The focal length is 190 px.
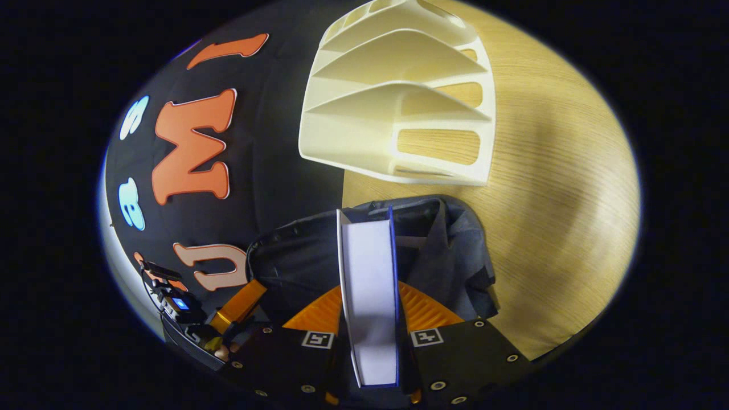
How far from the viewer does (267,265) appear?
0.20 metres

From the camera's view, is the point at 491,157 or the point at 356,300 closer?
the point at 356,300

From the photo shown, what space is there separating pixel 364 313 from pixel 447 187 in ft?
0.74

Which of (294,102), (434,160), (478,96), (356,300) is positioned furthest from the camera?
(294,102)

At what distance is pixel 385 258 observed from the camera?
0.11 m

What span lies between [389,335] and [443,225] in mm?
158

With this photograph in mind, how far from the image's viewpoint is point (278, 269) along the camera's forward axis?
8.15 inches

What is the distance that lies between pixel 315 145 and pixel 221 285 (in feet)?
2.29

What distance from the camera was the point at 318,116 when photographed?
0.29 metres

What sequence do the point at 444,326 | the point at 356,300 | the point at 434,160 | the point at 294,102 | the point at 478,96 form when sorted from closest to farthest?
the point at 444,326 < the point at 356,300 < the point at 478,96 < the point at 434,160 < the point at 294,102

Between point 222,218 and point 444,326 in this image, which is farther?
point 222,218

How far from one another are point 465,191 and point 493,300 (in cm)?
17.6

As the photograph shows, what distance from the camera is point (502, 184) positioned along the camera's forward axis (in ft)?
0.57

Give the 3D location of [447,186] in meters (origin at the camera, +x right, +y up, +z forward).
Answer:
(0.124, 0.040, 0.254)

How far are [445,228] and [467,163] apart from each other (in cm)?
10.6

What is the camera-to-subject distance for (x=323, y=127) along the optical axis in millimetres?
301

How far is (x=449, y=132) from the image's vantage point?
0.23 metres

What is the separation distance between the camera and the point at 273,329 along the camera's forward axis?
0.206 feet

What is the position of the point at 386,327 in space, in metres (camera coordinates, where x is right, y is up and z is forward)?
(0.014, -0.089, 0.097)

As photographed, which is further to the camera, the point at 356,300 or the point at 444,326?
the point at 356,300

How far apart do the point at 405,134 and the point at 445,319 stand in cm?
33.9

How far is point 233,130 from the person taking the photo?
1.322 ft

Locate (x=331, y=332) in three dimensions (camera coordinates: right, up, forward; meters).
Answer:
(-0.017, -0.068, 0.068)
